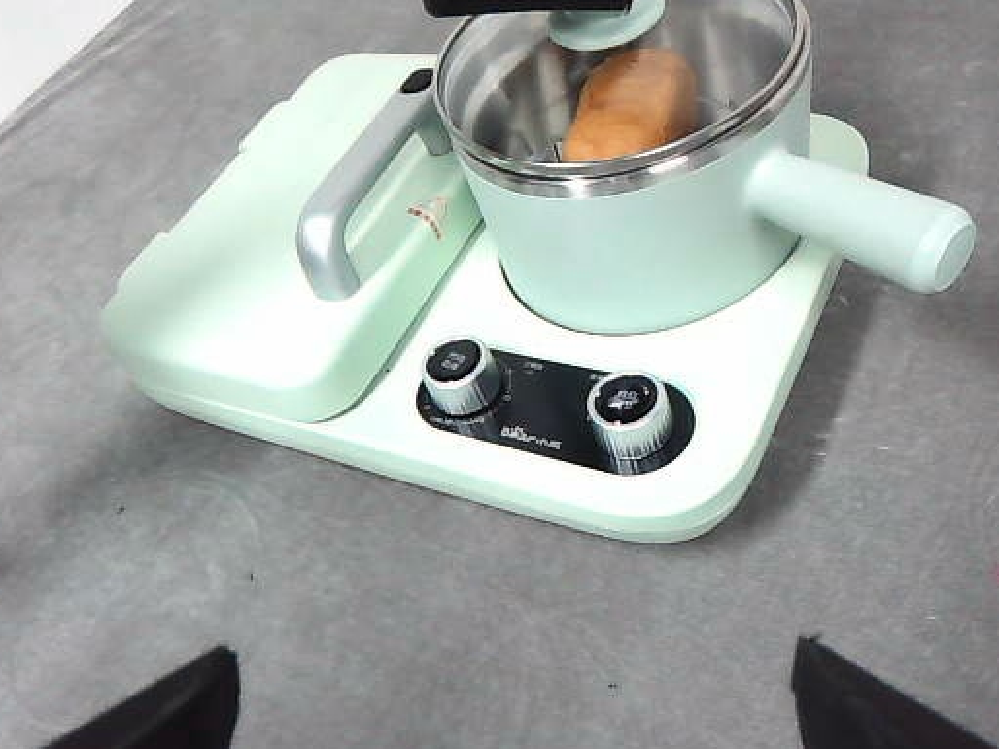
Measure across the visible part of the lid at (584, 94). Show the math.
True span ≈ 15.2 cm
Endpoints: (438, 94), (790, 94)
Span in the image = 790 - 438 = 352 px
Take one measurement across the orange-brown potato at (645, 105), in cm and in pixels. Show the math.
True span ≈ 5.0 cm
Endpoints: (580, 105), (696, 105)
Span in the image = 696 - 580 = 116 px
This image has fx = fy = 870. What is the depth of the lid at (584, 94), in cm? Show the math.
Depth = focal length * true span / span in the image = 870 * 15.2 / 352 = 37.6 cm
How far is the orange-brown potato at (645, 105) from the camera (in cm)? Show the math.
Depth = focal length * true span / span in the image = 870 * 5.0 / 116 = 37.5 cm
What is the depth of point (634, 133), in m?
0.369
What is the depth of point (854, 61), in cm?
55.9
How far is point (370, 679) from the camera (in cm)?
40.1
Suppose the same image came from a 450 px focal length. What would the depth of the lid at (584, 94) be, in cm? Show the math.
Depth = focal length * true span / span in the image = 450 * 15.2 / 352 = 19.4 cm
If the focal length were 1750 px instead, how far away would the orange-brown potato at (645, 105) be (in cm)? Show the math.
Depth = focal length * true span / span in the image = 1750 * 5.0 / 116 = 75.4 cm
